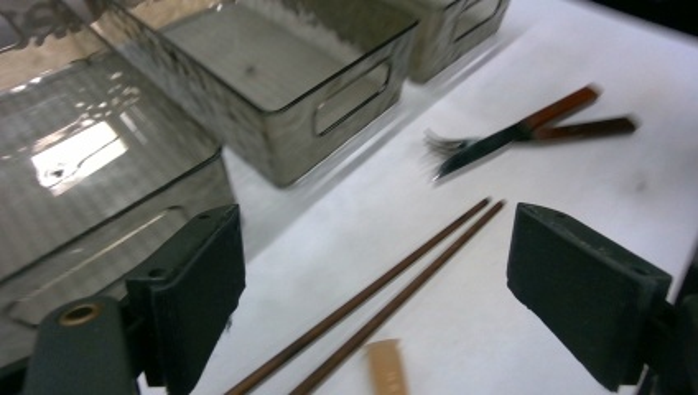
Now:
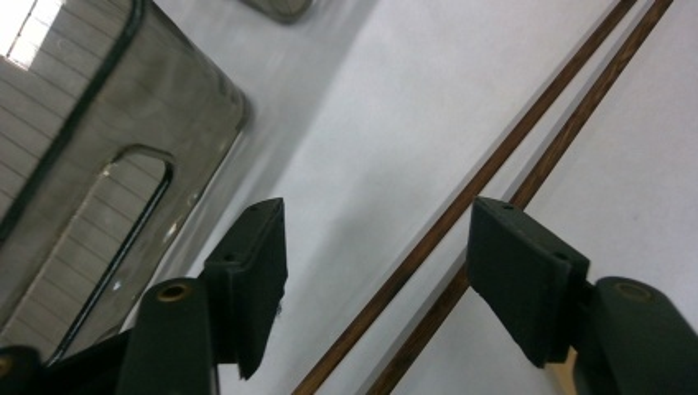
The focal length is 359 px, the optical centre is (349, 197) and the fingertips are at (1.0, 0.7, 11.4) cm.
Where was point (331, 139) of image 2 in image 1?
[282, 252]
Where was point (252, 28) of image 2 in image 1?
[259, 186]
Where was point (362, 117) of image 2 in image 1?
[304, 245]
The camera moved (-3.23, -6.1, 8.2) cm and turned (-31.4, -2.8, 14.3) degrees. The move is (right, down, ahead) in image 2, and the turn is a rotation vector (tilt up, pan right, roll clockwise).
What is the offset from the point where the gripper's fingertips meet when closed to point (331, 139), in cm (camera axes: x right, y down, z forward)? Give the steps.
In image 1: (282, 252)
Lens distortion: small
With the camera's turn undone = (282, 252) rotated by (31.4, 2.8, -14.3) degrees = (287, 64)
Shift in y = 64 − 139 = -75 px
Pixels from centre = 64 − 197 = -133 px
Depth = (focal length × move down − pixels from centre × move ahead) / shift = (359 × (-6.1) − (-133) × 8.2) / (-75) = (-2189.9 − (-1090.6)) / (-75) = -1099.3 / (-75) = 14.7 cm
Right of the camera = (x − centre x) × depth / focal length = (331 − 349) × 14.7 / 359 = -0.7 cm
Down from the camera = (y − centre y) × depth / focal length = (139 − 197) × 14.7 / 359 = -2.4 cm
Offset = (right, down, depth) − fingertips = (-0.7, -2.4, 14.7) − (1.0, 0.7, 11.4) = (-1.7, -3.1, 3.3) cm
Would the fingertips close on that exact spot? no
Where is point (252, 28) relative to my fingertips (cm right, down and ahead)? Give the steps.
In image 1: (259, 186)
Lens distortion: small
With the camera's turn undone = (259, 186) rotated by (31.4, 2.8, -14.3) degrees = (237, -7)
Shift in y = -7 − 28 = -35 px
Pixels from centre = -7 − 197 = -204 px
Depth = (focal length × move down − pixels from centre × move ahead) / shift = (359 × (-6.1) − (-204) × 8.2) / (-35) = (-2189.9 − (-1672.8)) / (-35) = -517.1 / (-35) = 14.8 cm
Right of the camera = (x − centre x) × depth / focal length = (252 − 349) × 14.8 / 359 = -4.0 cm
Down from the camera = (y − centre y) × depth / focal length = (28 − 197) × 14.8 / 359 = -7.0 cm
Offset = (right, down, depth) − fingertips = (-4.0, -7.0, 14.8) − (1.0, 0.7, 11.4) = (-5.0, -7.7, 3.4) cm
Would the fingertips close on that exact spot? no
